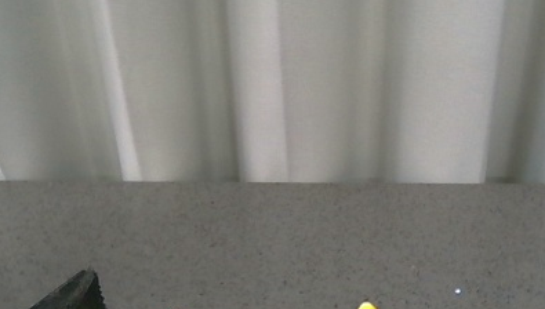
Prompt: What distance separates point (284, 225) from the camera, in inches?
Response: 20.3 in

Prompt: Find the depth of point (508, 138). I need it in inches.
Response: 22.9 in

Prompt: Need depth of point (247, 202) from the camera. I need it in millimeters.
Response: 552 mm

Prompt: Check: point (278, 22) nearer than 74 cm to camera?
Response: yes

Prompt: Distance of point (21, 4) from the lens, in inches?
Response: 21.1 in

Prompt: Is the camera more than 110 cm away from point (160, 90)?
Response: no

